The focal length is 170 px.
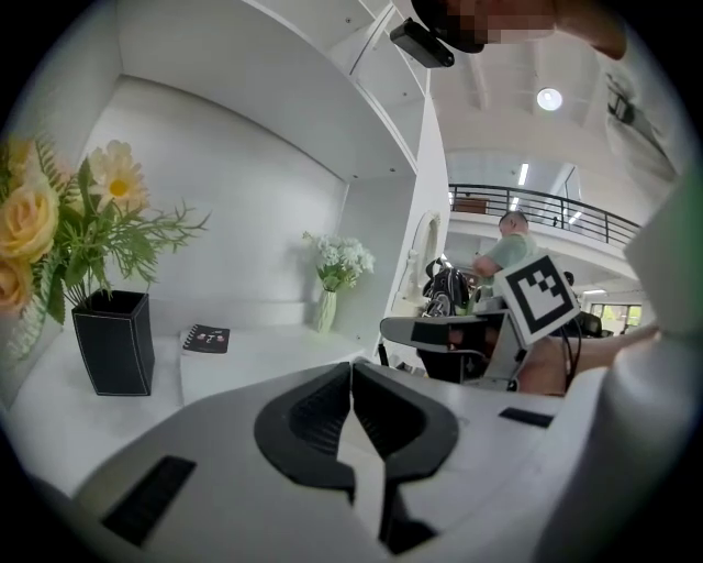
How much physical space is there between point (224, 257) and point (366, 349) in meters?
0.429

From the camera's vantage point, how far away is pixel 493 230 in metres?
2.856

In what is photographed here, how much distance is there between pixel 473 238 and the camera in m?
3.323

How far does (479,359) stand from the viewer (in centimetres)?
13.0

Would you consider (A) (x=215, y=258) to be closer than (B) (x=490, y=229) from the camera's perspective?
Yes

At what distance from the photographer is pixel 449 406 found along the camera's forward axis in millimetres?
50

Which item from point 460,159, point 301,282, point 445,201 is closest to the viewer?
point 301,282

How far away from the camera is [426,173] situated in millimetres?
1082

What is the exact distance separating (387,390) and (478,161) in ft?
18.536

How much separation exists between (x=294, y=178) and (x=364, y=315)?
1.394 ft

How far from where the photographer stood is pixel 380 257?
1.439 feet

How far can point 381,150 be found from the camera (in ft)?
1.068

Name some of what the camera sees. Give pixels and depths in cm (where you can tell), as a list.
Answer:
- black square vase (111, 343)
- small black notebook (207, 339): 25.8 cm

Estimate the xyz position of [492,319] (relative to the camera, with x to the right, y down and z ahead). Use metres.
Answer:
(0.120, 0.032, 0.114)

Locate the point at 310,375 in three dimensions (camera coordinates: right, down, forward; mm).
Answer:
(-22, 52, 83)

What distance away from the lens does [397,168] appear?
0.383 metres

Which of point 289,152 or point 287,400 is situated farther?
point 289,152

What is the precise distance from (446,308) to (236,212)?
3.687 feet
